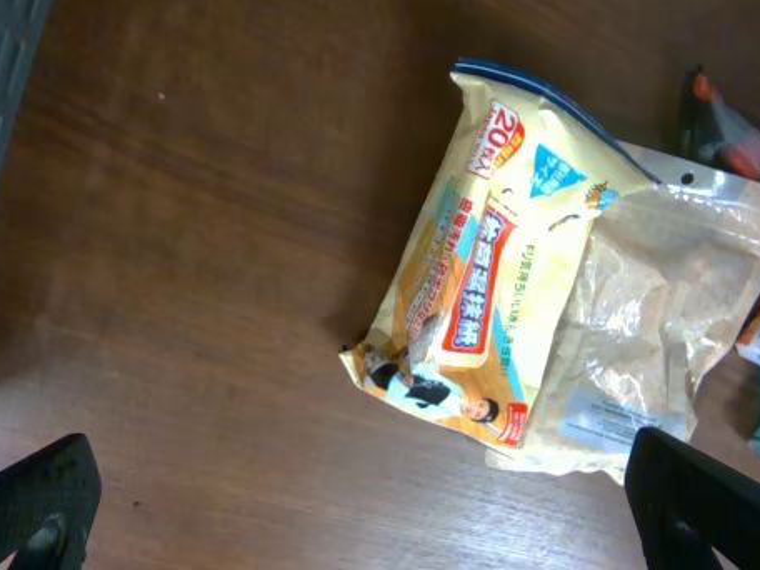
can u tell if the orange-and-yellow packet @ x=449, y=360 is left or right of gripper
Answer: right
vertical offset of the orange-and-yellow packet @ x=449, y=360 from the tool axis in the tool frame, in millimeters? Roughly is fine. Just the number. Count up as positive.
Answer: -104
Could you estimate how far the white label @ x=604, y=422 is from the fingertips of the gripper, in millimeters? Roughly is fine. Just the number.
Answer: 305
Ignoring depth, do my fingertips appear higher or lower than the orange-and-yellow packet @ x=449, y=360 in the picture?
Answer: lower
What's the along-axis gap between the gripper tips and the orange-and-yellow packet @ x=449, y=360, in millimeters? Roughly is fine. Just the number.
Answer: 176
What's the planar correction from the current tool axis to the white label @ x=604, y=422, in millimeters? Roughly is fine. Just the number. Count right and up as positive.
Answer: 154, -170
